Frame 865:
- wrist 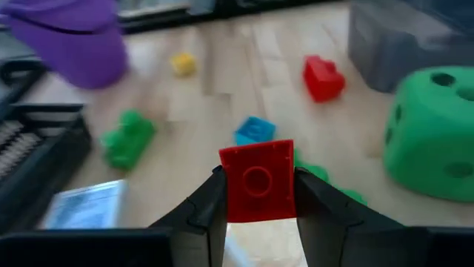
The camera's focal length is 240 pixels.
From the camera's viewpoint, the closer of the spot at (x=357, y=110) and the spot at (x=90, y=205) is the spot at (x=90, y=205).
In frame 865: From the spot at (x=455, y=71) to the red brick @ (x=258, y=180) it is 0.197m.
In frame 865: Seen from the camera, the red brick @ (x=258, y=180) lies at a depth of 0.096m.
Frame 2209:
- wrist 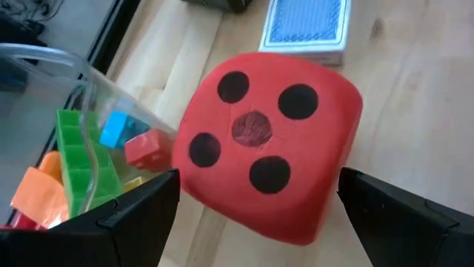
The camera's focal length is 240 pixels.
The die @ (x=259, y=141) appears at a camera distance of 0.103m.
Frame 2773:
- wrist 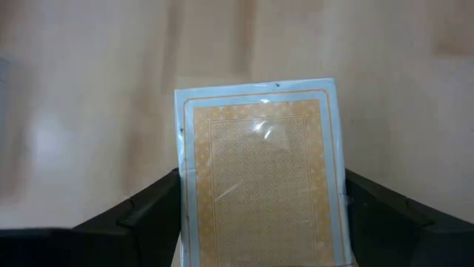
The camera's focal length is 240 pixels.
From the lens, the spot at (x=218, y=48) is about 0.125m away.
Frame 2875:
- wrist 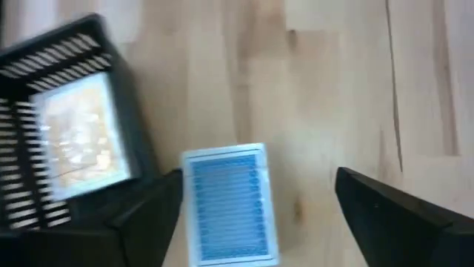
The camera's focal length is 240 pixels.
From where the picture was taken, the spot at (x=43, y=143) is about 0.180m away.
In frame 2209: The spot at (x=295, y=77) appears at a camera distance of 0.105m.
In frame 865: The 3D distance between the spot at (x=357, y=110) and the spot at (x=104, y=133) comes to 0.323m.
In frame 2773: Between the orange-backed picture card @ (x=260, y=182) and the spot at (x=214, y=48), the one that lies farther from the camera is the spot at (x=214, y=48).
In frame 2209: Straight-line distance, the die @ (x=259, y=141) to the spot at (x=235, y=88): 0.029m.
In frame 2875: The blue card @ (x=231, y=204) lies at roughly 0.179m from the camera.
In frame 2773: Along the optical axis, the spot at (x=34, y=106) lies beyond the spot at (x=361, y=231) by 0.050m.
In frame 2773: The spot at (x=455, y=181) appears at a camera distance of 0.102m.
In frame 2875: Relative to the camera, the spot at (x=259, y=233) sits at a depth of 0.175m.
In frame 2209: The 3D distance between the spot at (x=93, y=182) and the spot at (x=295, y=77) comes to 0.152m.
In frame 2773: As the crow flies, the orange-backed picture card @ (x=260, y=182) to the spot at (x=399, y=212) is 0.045m.
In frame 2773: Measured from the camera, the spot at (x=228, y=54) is 0.123m away.
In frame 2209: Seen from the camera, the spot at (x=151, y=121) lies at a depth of 0.222m.
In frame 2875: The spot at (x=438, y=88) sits 0.193m from the camera.
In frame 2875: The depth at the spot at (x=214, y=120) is 0.204m.
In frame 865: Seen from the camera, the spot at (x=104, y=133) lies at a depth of 0.318m.
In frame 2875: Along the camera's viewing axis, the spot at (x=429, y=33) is 0.198m out.
